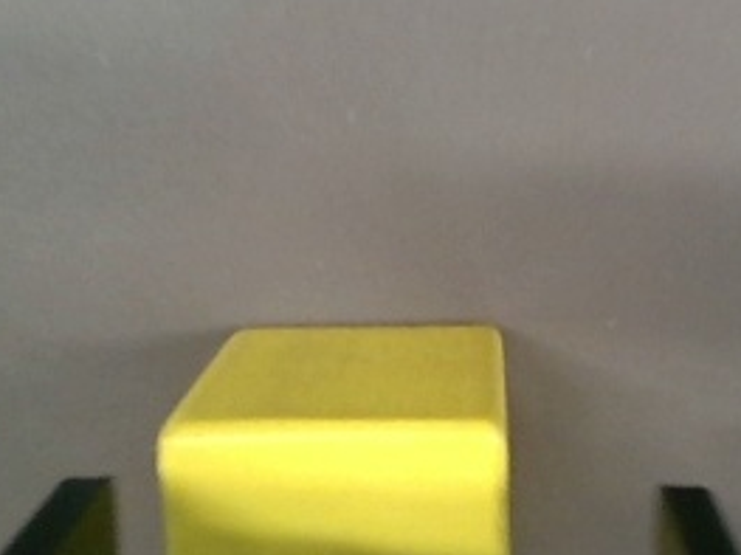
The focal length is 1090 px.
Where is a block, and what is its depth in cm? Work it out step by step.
Pixel: (342, 536)
Endpoints: (163, 541), (507, 533)
Size in the image = √((507 - 163)² + (541 - 533)²) = 344 px
True size ≈ 5.0 cm
Depth = focal length · true size / size in the image = 1090 · 5.0 / 344 = 15.8 cm
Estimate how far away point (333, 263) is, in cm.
20.1
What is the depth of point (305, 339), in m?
0.20
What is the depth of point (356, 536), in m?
0.16
